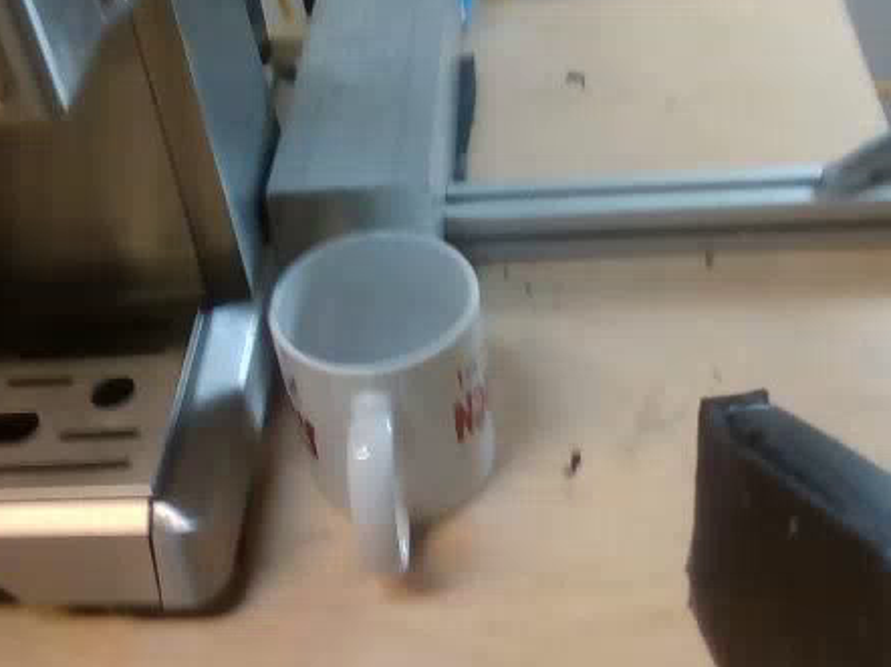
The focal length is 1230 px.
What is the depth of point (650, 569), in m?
0.466
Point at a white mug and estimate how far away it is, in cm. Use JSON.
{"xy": [373, 317], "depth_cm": 51.5}
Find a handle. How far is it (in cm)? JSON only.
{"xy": [379, 514], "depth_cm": 43.1}
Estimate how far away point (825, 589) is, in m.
0.087
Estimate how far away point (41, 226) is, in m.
0.541
